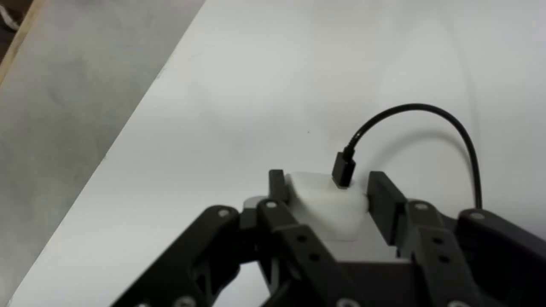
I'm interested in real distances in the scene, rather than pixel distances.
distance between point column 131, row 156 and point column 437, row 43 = 249 mm
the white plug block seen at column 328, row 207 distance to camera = 156 mm
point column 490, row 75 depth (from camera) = 212 mm
